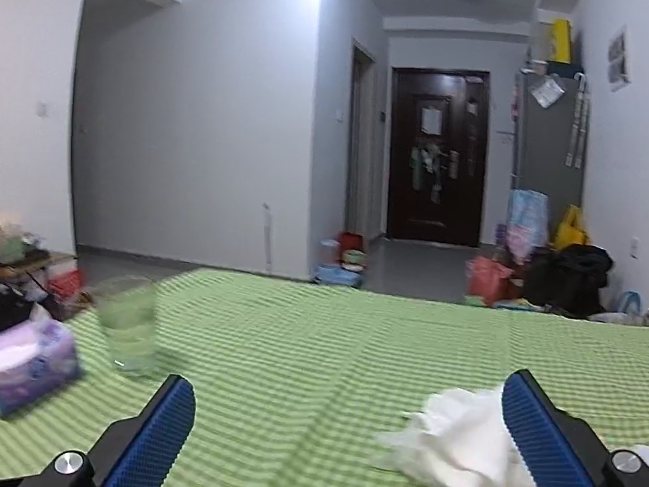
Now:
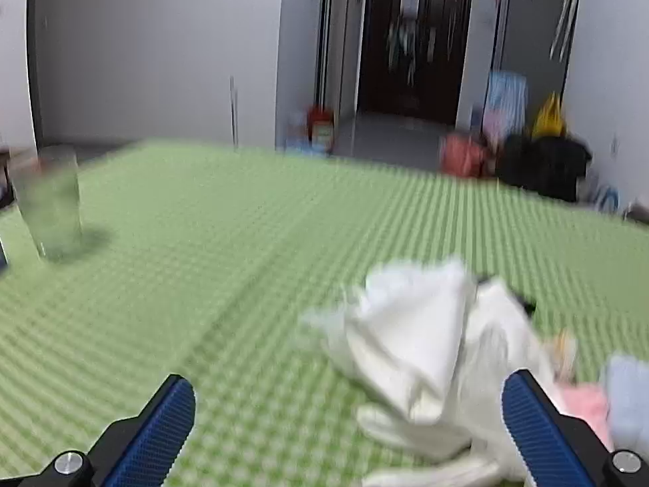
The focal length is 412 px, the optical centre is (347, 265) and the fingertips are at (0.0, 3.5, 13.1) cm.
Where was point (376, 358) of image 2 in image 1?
[445, 466]
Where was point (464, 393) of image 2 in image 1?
out of view
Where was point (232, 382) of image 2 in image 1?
out of view
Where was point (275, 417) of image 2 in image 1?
out of view
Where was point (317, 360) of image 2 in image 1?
[391, 472]
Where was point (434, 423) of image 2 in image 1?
out of view
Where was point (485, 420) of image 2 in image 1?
out of view
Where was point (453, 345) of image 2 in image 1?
[507, 450]
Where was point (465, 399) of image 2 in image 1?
out of view
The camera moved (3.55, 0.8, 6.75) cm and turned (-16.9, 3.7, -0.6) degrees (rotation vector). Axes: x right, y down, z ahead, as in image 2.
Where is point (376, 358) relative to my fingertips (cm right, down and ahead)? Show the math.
In image 1: (445, 466)
Lens distortion: too large to triangulate
Depth by eye ≈ 23.7 cm
Right of the camera = (x − centre x) × depth ÷ focal length = (376 − 347) × 23.7 ÷ 412 = 1.7 cm
Down from the camera = (y − centre y) × depth ÷ focal length = (358 − 265) × 23.7 ÷ 412 = 5.3 cm
Offset = (right, down, depth) − fingertips = (1.7, 5.3, 23.7) − (0.0, 3.5, 13.1) = (1.7, 1.8, 10.6) cm
Between the fingers? no
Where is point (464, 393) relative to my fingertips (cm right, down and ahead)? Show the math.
In image 1: out of view, so can't triangulate
Depth by eye ≈ 19.7 cm
Right of the camera ≈ 6.0 cm
Down from the camera ≈ 6.5 cm
Offset = (right, down, depth) − fingertips = (6.0, 6.5, 19.7) − (0.0, 3.5, 13.1) = (6.0, 3.0, 6.6) cm
Between the fingers? no
